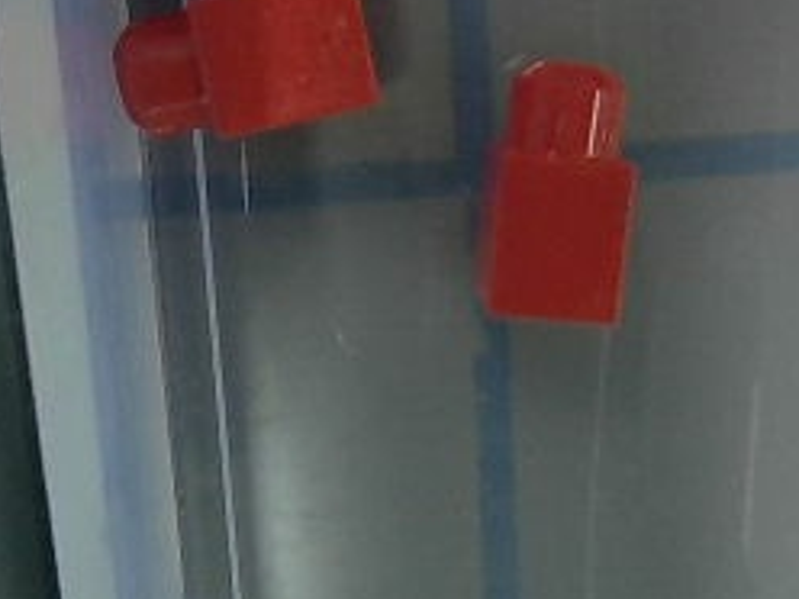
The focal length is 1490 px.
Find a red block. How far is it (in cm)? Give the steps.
Location: (558, 201)
Edge pixels: (546, 319), (575, 66)
Size in pixels = √((575 − 546)² + (319 − 66)²) = 255 px
True size ≈ 5.7 cm
Distance = focal length × true size ÷ size in pixels = 1490 × 5.7 ÷ 255 = 33.3 cm
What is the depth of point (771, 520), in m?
0.40
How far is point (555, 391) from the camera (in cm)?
38.9
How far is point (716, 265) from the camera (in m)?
0.38
